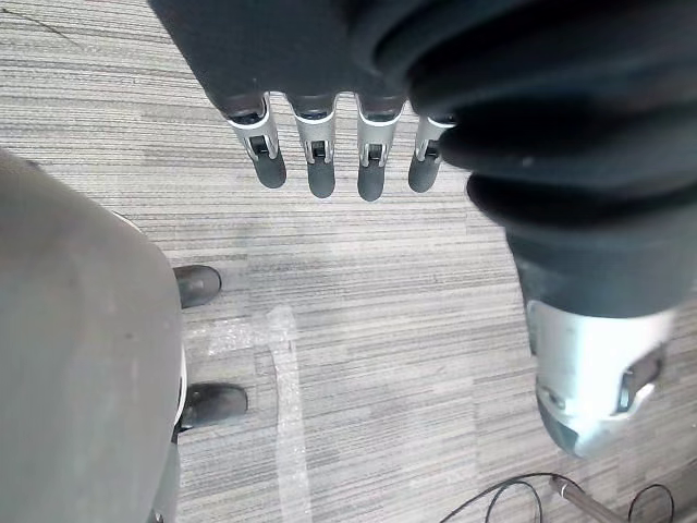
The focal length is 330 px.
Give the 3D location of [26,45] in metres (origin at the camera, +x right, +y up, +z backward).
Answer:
(-0.490, 0.335, -0.475)

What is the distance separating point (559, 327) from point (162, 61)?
0.67 m

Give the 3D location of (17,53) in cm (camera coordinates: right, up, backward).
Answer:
(-50.1, 32.1, -47.2)

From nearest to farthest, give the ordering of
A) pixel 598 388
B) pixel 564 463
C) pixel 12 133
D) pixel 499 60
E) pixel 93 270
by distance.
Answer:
pixel 499 60 < pixel 598 388 < pixel 93 270 < pixel 12 133 < pixel 564 463

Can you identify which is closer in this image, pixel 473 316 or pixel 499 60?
pixel 499 60

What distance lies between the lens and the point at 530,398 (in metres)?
0.76

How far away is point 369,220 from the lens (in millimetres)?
632

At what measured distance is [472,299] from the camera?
27.82 inches

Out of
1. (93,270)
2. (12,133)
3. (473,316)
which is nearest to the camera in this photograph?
(93,270)

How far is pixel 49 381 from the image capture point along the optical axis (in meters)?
0.10

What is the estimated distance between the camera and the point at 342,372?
0.62m

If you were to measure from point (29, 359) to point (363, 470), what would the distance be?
2.166 feet

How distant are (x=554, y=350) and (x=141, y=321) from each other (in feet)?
0.55

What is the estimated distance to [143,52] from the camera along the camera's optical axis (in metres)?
0.52

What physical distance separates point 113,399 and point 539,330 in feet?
0.51

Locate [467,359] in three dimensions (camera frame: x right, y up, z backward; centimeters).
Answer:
(23.6, -18.7, -70.7)

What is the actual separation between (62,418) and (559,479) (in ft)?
3.27

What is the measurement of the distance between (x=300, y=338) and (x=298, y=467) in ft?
0.78

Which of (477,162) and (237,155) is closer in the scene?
(477,162)

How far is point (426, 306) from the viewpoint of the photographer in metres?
0.68

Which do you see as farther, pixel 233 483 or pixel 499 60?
pixel 233 483

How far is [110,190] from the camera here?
1.682ft

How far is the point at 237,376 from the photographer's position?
1.874 ft
